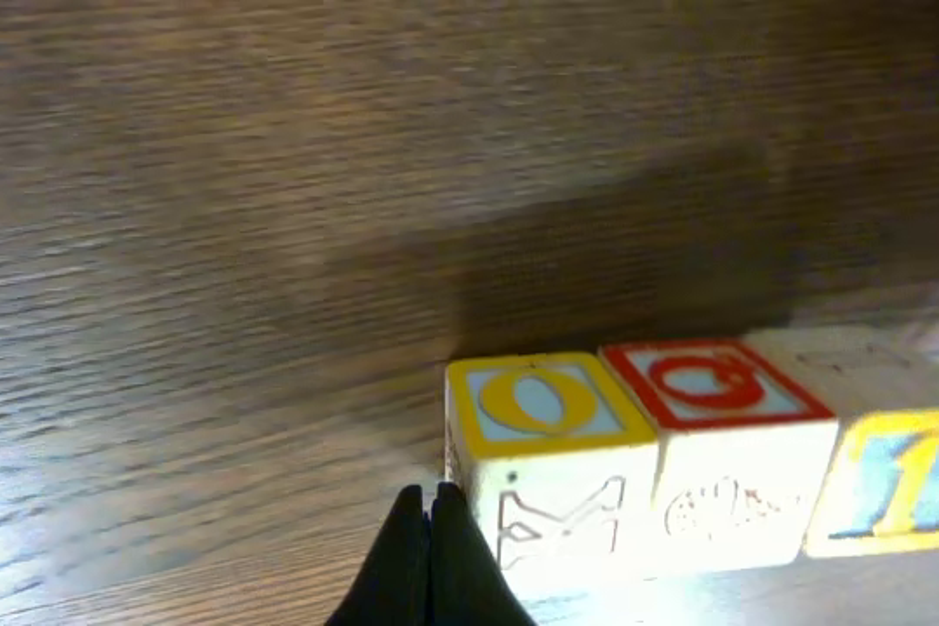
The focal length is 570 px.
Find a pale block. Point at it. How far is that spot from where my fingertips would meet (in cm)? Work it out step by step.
Where the fingertips would meet: pixel (430, 514), depth ≈ 9.5 cm
Pale block: pixel (908, 479), depth ≈ 10.2 cm
Forward = object depth - fingertip depth = 10.2 - 9.5 = 0.7 cm
Right of the fingertips ≈ 8.7 cm
Down from the fingertips ≈ -0.4 cm
Straight-line distance = √(forward² + right² + down²) = √(0.7² + 8.7² + (-0.4)²) = 8.7 cm
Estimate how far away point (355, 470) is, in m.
0.115
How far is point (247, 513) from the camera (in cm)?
11.3
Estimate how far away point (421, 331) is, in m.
0.106
